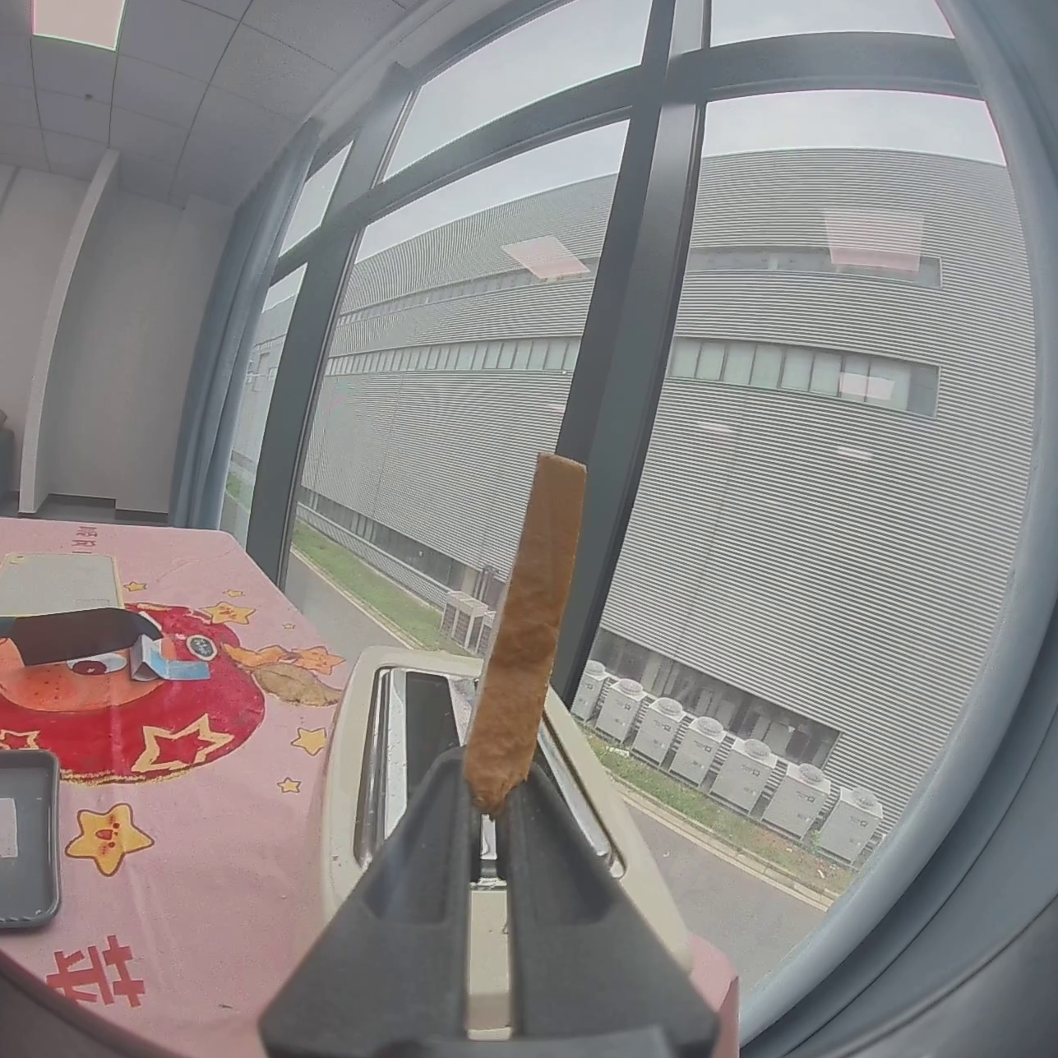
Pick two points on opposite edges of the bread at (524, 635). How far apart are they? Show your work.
Real size: about 1.3 cm
Edges: (495, 628), (557, 643)
Size in pixels = sqrt((557 - 495)^2 + (643 - 628)^2) = 64 px
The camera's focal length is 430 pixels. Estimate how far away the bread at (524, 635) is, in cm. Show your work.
Distance from the camera = focal length * real size / size in pixels = 430 * 1.3 / 64 = 8.7 cm
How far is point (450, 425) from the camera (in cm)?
101.3
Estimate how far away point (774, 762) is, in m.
0.494
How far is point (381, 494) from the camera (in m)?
1.209
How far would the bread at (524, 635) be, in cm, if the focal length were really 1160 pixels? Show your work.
Distance from the camera = focal length * real size / size in pixels = 1160 * 1.3 / 64 = 23.6 cm
